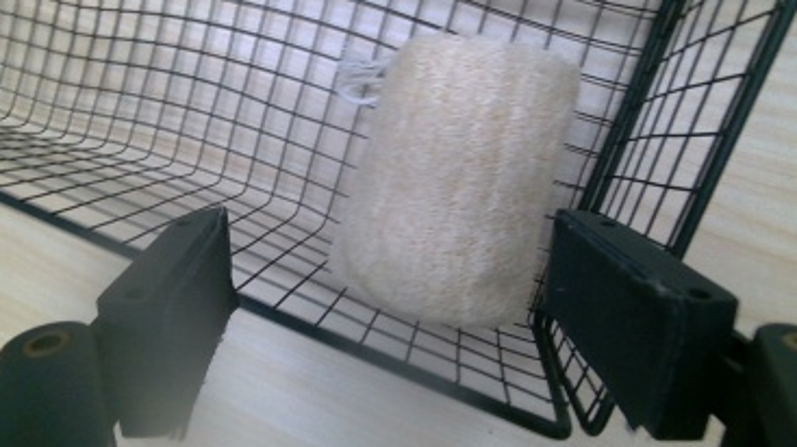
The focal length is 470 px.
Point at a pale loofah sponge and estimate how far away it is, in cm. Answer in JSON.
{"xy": [435, 244], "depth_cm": 12.8}
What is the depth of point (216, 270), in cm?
9.1
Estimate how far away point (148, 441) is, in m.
0.245
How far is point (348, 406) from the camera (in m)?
0.211
